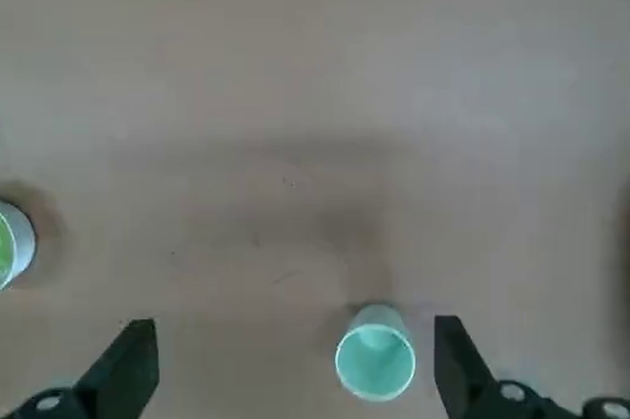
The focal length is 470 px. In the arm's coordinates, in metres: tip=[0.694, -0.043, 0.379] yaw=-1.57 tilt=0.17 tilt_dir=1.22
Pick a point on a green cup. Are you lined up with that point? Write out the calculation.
Green cup: at (374, 355)
Going straight down, the gripper lands at: (374, 185)
Offset right in the image ~ 0.002 m
Offset up in the image ~ -0.184 m
Image right, in the arm's axes = (cos(yaw), sin(yaw)) = (cos(-1.57), sin(-1.57)) = (0.001, -1.000)
Image up, in the arm's axes = (-sin(yaw), cos(yaw)) = (1.000, 0.001)
Move = offset right * image right + offset up * image up = 0.002 * (0.001, -1.000) + (-0.184) * (1.000, 0.001) = (-0.184, -0.002) m
Target = tip + move = (0.694, -0.043) + (-0.184, -0.002) = (0.510, -0.045) m
Length of the move = sqrt((-0.184)**2 + (-0.002)**2) = 0.184 m
Lined up (within 0.02 m)? 0.184 >= 0.02, so no
